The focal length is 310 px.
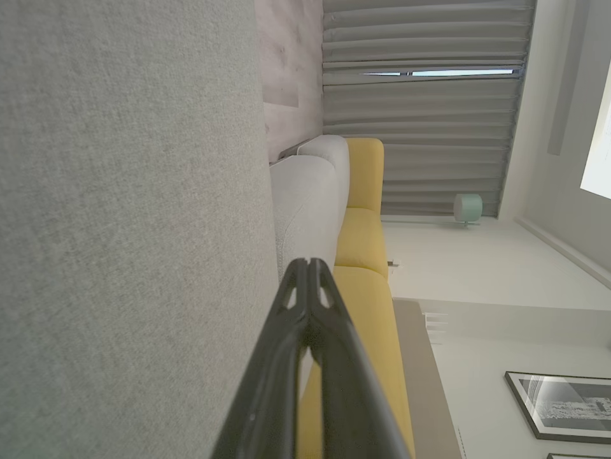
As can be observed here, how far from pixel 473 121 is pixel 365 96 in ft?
3.789

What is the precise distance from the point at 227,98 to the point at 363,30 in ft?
11.457

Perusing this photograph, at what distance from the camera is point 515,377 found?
1.641m

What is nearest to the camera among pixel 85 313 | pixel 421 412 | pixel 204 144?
pixel 85 313

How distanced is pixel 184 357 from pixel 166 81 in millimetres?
165

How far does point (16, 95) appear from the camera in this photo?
0.327 ft

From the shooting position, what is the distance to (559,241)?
2715 millimetres

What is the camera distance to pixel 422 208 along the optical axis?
3611mm

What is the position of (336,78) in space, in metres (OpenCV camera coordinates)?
(0.324, -1.585, 3.305)

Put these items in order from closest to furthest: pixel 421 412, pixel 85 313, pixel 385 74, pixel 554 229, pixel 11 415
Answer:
pixel 11 415, pixel 85 313, pixel 421 412, pixel 554 229, pixel 385 74

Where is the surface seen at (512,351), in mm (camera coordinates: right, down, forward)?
(1279, 755, 1856)

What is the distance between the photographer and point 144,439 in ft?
0.520

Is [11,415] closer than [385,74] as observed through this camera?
Yes

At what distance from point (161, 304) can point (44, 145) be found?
0.314ft

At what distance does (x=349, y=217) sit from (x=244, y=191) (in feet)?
7.366

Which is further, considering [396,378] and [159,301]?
[396,378]

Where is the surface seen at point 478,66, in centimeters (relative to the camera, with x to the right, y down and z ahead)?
(171.8, -161.4, 308.2)

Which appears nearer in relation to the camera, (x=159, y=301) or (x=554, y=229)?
(x=159, y=301)

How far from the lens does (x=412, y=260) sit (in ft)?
8.220

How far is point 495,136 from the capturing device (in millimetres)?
3263

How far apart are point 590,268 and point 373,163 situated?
1.822 meters

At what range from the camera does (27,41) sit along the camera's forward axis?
0.336ft

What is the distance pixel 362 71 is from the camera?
3.251 m
